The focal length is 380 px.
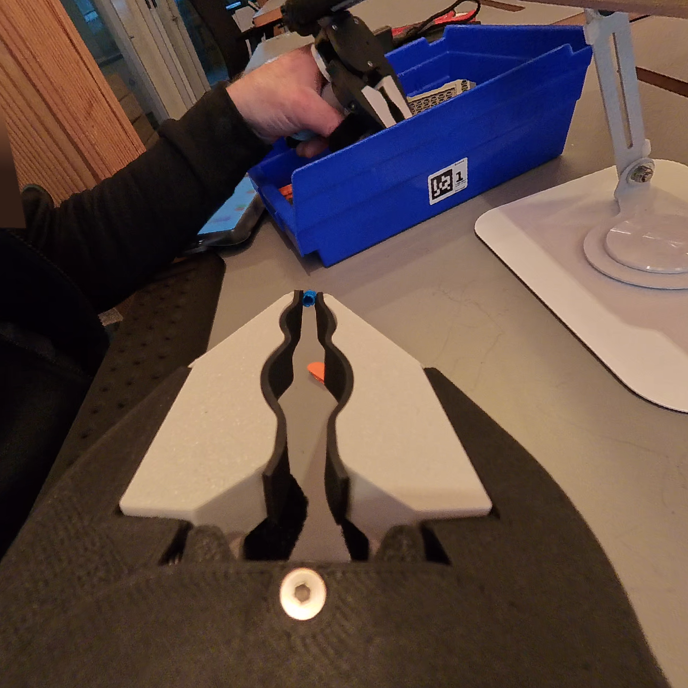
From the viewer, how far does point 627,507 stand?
19.0cm

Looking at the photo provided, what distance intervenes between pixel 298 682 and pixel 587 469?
203mm

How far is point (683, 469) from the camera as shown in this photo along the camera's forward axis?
0.196 m

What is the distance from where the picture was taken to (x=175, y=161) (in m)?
0.359

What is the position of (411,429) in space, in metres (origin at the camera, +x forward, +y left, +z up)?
(0.081, -0.013, -0.017)

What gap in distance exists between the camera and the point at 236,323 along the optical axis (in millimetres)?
347

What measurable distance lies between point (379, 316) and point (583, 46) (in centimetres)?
29.1

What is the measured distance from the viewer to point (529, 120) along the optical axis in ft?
1.146

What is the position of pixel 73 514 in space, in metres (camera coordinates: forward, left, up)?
(0.059, 0.045, -0.028)

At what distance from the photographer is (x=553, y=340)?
258 mm

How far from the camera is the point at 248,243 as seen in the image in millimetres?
440

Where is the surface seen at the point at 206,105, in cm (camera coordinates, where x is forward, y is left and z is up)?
(34.4, 13.3, 22.7)

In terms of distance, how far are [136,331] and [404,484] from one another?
343 millimetres

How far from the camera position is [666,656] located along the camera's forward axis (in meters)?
0.156

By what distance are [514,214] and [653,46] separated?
1.295ft

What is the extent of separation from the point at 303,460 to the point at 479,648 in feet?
0.653

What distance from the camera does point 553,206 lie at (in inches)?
13.52

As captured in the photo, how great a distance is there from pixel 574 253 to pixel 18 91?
0.702 metres
